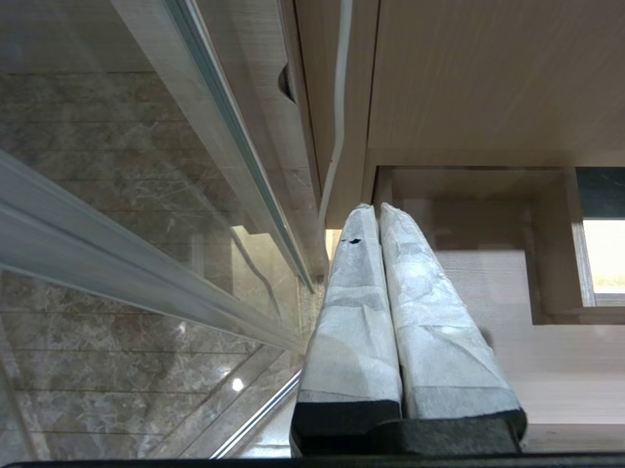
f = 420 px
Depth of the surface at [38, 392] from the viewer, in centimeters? Roughly 83.5 cm.
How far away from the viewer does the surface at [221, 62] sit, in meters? I'd say 0.245 m.
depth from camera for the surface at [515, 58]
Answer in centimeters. Around 32.6 cm.
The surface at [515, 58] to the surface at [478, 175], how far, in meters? The distance is about 0.271 m.
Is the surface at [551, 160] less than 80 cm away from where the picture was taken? yes
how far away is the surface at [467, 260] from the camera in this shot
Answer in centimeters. 65.7 cm, roughly.
